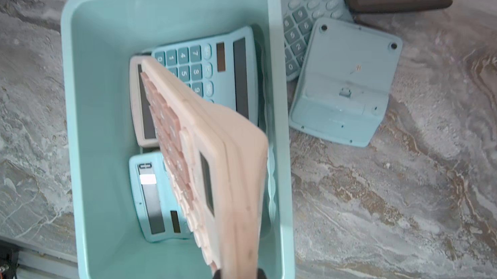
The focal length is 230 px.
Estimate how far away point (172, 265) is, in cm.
25.9
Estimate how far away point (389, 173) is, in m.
0.327
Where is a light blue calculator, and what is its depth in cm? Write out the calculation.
Location: (161, 218)
Edge pixels: (137, 155), (169, 238)
Size in the image = sqrt((169 - 137)^2 + (238 - 155)^2) = 89 px
Physical size ≈ 11.4 cm
Distance from the camera = focal length * physical size / size in the image = 230 * 11.4 / 89 = 29.5 cm
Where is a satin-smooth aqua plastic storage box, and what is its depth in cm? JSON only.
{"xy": [125, 17], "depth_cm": 24.9}
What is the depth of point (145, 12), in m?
0.245
